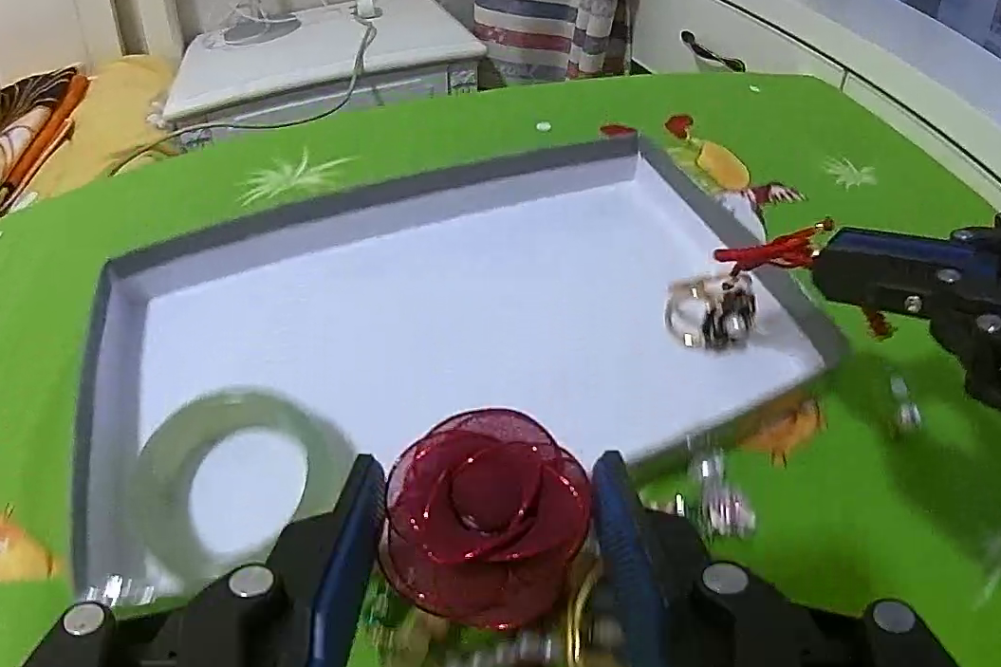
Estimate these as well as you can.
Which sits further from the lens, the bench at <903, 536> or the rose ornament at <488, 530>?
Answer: The bench.
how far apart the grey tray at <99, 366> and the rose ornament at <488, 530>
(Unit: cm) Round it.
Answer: 19 cm.
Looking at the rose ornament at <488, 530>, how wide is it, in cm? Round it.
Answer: 4 cm.
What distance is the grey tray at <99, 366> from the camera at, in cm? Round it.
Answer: 20 cm.
